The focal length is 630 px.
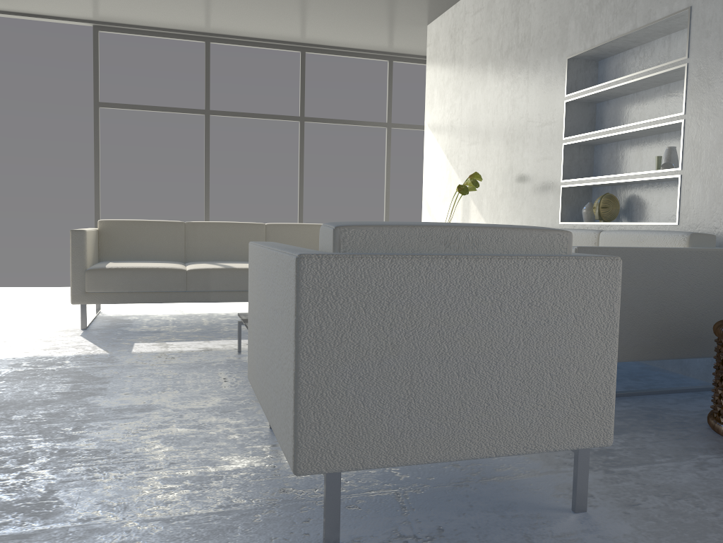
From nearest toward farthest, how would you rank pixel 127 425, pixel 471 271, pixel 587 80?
pixel 471 271 < pixel 127 425 < pixel 587 80

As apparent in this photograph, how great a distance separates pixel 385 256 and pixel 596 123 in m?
3.02

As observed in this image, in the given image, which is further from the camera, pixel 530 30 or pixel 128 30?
pixel 128 30

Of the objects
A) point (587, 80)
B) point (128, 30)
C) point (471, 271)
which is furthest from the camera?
point (128, 30)

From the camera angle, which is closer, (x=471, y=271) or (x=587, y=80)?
(x=471, y=271)

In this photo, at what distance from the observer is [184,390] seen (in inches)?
95.4

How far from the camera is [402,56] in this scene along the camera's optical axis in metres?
6.73

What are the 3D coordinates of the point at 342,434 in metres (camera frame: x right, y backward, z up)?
(-0.04, -1.25, -0.32)

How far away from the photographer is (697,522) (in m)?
1.41

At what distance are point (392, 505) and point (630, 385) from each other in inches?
62.9

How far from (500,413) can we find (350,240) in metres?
0.49

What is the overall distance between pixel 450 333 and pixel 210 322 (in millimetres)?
3048

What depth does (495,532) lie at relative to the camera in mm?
1344

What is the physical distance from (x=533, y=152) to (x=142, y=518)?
340 cm

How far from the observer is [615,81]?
332 cm

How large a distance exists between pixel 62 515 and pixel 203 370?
1.38 metres

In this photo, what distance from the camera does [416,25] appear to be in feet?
18.9

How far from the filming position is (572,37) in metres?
3.67

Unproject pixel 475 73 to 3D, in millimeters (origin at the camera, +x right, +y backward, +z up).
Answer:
(883, -4851, 1534)

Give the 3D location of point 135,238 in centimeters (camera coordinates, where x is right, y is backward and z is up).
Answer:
(-155, -430, 23)

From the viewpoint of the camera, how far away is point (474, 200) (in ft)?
16.0

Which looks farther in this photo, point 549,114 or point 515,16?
point 515,16

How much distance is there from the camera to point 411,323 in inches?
50.1
